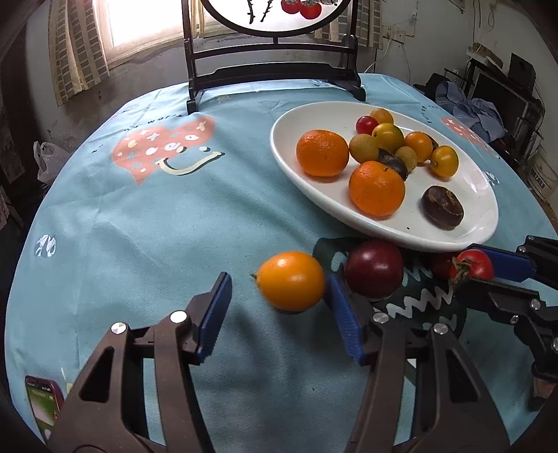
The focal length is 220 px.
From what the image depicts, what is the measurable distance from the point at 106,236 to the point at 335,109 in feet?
1.017

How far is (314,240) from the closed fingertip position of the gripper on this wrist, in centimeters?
4.0

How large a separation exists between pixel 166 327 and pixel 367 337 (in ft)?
0.249

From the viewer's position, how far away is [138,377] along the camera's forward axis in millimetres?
50

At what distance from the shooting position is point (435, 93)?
29.83 inches

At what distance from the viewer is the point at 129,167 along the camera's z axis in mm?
210

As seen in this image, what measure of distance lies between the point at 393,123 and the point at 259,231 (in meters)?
0.236

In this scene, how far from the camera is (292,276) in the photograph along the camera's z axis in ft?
0.353

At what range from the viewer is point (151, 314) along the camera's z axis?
114 mm

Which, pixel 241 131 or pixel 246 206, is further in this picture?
pixel 241 131

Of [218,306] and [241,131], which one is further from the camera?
[241,131]

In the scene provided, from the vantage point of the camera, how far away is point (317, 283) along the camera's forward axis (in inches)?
4.31

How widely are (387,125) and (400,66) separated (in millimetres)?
1204

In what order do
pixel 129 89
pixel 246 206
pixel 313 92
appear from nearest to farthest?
1. pixel 246 206
2. pixel 313 92
3. pixel 129 89

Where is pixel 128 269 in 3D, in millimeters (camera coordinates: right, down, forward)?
(-117, 37, 133)

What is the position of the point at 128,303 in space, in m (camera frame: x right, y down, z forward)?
(-0.107, 0.058, 0.116)

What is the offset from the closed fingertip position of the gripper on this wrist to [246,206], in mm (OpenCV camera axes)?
(-26, -47, 44)

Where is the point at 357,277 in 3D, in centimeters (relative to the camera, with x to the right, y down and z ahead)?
(4.5, 3.2, 11.3)

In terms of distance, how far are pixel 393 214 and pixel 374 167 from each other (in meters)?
0.045

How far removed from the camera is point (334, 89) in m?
0.407

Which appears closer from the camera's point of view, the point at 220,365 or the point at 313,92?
the point at 220,365

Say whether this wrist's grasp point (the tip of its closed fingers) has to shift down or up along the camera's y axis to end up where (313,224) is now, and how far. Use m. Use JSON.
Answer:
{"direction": "up", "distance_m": 0.032}

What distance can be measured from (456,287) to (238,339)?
17.1cm

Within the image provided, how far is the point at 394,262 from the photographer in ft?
0.359

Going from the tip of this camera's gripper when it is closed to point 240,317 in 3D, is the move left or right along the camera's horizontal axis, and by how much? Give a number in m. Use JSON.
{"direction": "left", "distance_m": 0.023}

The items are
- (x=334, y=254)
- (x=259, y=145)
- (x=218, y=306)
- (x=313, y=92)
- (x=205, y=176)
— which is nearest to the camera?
(x=218, y=306)

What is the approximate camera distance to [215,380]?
94mm
